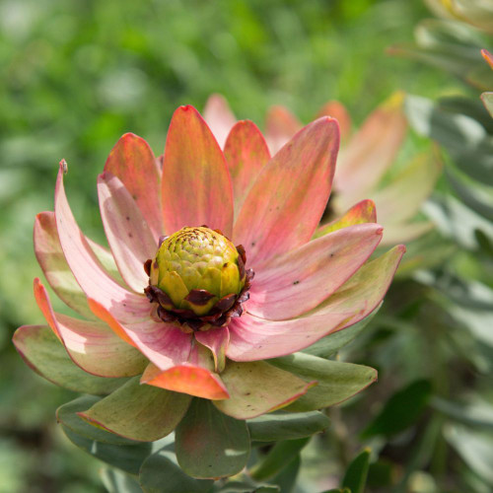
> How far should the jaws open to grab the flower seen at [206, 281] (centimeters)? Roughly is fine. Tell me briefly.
Roughly 9cm.
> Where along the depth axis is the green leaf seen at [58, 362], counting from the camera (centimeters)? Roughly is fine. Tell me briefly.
25cm, roughly.
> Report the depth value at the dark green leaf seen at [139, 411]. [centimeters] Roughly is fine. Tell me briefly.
Close to 24cm.
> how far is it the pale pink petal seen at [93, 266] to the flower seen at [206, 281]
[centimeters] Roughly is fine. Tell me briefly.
It's about 3cm.
